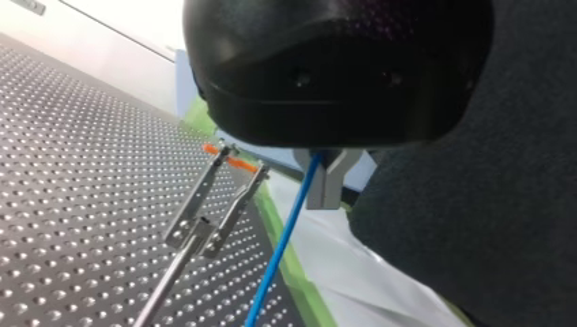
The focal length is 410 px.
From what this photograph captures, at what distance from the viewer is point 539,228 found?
0.708 meters

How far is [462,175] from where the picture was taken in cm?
78.6

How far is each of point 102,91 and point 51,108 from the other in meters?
0.190

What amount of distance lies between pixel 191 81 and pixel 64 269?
81.9 centimetres

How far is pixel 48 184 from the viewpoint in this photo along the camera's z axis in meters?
0.392

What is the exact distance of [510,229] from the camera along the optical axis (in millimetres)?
737

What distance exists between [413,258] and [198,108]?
1.787 feet

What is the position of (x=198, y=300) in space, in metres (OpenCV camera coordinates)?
(-0.084, 0.110, 0.367)

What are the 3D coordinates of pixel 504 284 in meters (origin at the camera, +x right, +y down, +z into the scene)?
(0.379, 0.193, 0.745)

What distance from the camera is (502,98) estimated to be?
2.435ft

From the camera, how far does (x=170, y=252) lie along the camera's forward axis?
0.407 meters

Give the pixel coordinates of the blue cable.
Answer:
[282,239]

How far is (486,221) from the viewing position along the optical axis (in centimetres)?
76.3

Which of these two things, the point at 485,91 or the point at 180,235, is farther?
the point at 485,91

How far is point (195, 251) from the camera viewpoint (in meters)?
0.229

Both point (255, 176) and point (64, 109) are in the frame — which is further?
point (64, 109)

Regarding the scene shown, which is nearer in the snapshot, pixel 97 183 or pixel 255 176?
pixel 255 176

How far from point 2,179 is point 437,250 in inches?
28.34
